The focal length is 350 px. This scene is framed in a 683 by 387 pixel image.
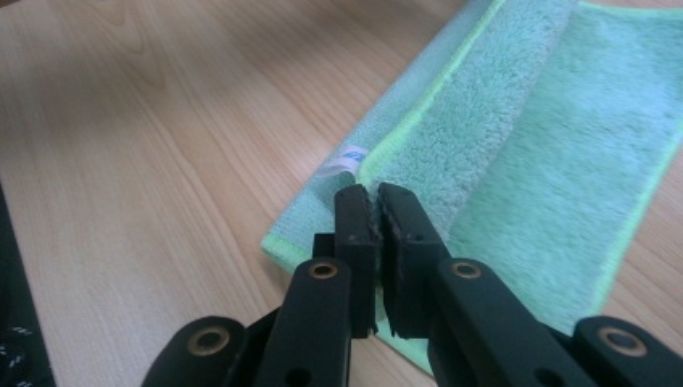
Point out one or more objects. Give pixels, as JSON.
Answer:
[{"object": "small white label", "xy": [343, 162]}]

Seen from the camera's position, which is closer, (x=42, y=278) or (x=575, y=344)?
(x=575, y=344)

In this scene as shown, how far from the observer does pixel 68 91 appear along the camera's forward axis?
221mm

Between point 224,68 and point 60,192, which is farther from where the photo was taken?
point 224,68

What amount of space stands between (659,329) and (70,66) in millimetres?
350

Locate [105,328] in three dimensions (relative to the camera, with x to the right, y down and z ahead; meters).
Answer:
(-0.103, 0.059, 0.152)

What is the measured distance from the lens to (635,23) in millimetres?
210

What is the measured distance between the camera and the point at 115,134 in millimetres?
202

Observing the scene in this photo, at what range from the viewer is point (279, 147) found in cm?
19.1

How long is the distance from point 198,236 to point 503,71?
0.174 m

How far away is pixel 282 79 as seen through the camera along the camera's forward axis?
0.215 meters

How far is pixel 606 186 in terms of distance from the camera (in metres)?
0.168

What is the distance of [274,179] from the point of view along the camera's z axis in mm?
182

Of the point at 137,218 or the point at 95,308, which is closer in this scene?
the point at 95,308

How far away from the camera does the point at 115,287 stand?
6.30 inches

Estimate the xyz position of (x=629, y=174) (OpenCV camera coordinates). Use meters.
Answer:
(0.141, -0.009, 0.170)

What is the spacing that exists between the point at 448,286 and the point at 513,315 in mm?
12

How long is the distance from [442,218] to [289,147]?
0.302 feet
